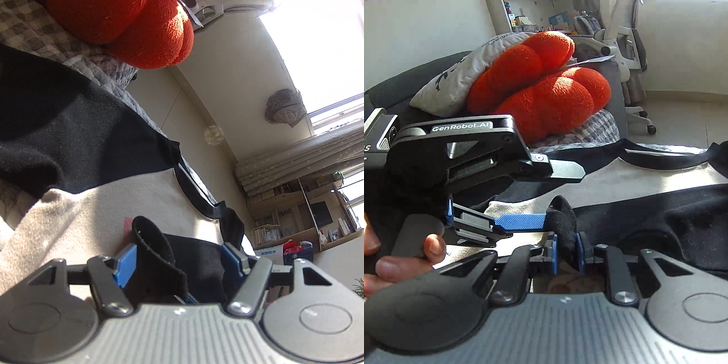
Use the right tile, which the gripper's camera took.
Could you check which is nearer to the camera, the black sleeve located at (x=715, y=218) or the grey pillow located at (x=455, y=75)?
The black sleeve
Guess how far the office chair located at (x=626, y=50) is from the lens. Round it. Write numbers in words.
Ninety-seven centimetres
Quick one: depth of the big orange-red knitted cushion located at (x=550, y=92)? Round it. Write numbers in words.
Forty centimetres
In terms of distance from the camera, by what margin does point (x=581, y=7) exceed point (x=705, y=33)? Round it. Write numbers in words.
Thirty-eight centimetres
